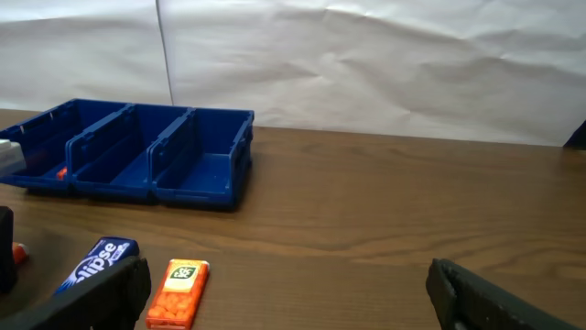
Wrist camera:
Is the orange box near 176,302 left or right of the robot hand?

left

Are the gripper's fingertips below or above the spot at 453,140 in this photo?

below

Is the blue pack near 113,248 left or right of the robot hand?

left

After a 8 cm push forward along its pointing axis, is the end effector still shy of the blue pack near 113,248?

yes

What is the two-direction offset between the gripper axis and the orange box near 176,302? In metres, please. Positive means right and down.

[-0.10, 0.15]

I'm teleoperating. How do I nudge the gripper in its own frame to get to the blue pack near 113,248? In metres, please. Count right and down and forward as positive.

[-0.17, 0.13, 0.14]

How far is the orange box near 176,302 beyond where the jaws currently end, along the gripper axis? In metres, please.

0.09

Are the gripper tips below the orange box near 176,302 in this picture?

no

